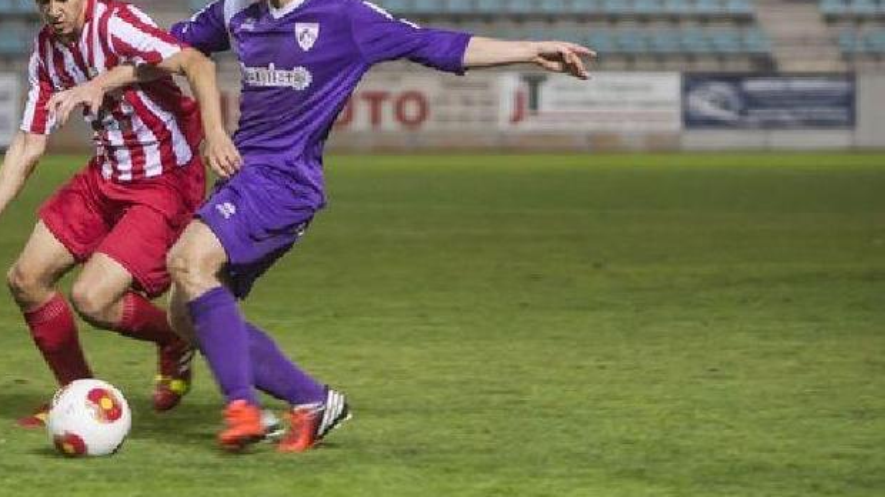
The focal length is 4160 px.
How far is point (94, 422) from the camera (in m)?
12.477
